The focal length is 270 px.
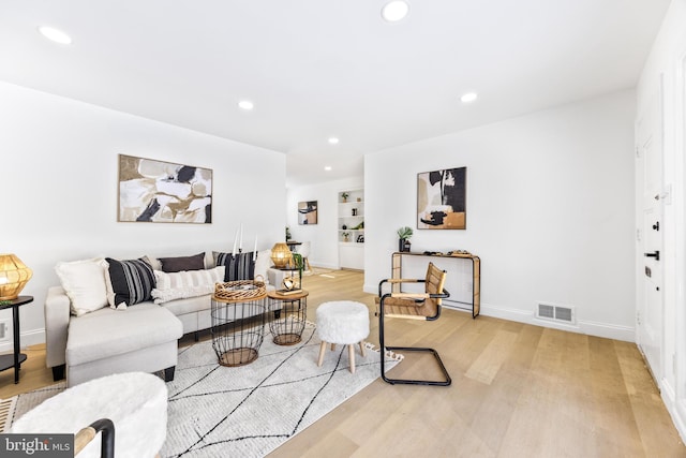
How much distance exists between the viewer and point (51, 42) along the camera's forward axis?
1.99m

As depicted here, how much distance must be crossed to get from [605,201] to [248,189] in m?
4.45

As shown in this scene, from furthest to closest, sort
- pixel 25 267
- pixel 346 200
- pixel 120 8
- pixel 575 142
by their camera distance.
1. pixel 346 200
2. pixel 575 142
3. pixel 25 267
4. pixel 120 8

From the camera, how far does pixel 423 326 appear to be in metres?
3.17

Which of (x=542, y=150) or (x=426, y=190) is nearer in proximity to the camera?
(x=542, y=150)

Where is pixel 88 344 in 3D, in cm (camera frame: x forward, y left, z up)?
(176, 163, -74)

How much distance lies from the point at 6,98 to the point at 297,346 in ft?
11.8

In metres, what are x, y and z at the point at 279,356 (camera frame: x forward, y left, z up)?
(2.42, 0.56, -1.13)

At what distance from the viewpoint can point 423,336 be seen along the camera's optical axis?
2.89 metres

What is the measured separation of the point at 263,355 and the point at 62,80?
3.10m

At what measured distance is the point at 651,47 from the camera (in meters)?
2.06

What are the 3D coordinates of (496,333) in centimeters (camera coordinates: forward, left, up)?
(298, -167, -113)

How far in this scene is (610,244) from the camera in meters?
2.80

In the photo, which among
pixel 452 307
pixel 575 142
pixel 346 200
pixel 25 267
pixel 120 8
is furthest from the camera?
pixel 346 200

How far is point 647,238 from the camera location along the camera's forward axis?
2238mm

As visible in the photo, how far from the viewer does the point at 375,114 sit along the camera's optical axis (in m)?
3.22

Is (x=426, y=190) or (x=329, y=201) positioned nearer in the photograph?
(x=426, y=190)

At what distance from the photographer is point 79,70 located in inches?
92.0

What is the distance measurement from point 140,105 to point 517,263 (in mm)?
4690

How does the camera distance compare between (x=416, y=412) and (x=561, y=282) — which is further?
(x=561, y=282)

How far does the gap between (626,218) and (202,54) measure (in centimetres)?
414

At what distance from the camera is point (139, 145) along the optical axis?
329 cm

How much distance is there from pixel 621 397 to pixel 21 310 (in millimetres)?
5037
